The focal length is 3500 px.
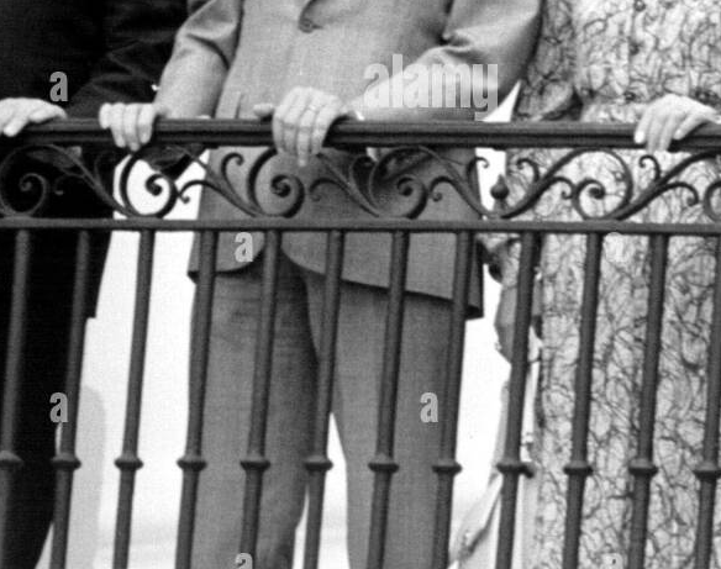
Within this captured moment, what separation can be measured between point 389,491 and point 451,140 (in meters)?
0.69

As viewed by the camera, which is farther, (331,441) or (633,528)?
(331,441)

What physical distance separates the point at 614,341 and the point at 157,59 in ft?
3.79

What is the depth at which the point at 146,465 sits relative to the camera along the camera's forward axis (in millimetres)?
9070

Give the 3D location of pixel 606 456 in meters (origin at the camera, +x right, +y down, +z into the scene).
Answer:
(0.48, 0.33, 6.76)

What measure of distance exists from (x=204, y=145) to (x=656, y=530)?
3.75 feet

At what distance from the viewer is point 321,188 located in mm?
6923

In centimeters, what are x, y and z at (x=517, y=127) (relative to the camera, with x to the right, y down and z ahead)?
(30, -29, 654)

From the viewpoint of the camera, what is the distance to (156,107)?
6.79m

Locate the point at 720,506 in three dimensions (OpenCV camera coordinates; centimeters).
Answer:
(69, 43, 673)

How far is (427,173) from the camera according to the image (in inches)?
274

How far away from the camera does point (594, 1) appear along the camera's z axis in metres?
6.89

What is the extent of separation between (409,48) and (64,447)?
1.06 m

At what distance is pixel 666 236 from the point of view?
6.52 meters

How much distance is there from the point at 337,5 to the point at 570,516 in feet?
3.94

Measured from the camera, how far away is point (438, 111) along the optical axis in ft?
22.6

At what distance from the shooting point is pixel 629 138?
6529 millimetres

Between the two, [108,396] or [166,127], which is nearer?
[166,127]

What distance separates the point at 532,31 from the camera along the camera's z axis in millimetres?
6937

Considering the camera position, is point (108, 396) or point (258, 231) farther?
point (108, 396)

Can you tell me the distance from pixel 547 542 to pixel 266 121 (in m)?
0.98
